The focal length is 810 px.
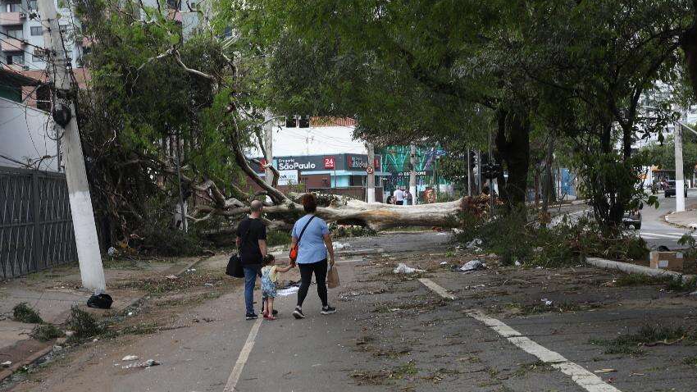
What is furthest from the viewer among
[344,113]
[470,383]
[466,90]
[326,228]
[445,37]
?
[344,113]

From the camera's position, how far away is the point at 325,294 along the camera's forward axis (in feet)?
40.6

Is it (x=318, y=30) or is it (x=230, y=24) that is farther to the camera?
(x=230, y=24)

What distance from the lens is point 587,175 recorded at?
1885 cm

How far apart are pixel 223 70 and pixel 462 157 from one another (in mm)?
33397

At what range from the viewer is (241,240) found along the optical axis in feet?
41.8

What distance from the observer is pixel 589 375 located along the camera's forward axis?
7.14m

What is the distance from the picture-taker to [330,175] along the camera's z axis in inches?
2927

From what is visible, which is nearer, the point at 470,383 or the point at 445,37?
the point at 470,383

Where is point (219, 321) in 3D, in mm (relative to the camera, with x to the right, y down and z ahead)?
(-1998, 1947, 12564)

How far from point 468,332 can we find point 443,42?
7.30 metres

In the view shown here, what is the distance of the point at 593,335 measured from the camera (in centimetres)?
914

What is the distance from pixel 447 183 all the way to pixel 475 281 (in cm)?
5595

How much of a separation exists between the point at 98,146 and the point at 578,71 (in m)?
14.1

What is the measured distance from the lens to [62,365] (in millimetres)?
9914

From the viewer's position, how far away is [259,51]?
101 feet

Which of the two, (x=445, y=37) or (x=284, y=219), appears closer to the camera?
(x=445, y=37)

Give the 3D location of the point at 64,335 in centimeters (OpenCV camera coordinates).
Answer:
(-416, 203, 1188)

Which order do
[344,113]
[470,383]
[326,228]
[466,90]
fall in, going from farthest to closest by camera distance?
[344,113] > [466,90] > [326,228] > [470,383]

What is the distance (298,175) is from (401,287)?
164 feet

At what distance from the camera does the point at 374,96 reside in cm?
2303

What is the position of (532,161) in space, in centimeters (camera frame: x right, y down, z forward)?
(1275, -241, 5636)

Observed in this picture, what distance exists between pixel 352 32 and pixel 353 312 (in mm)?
4591
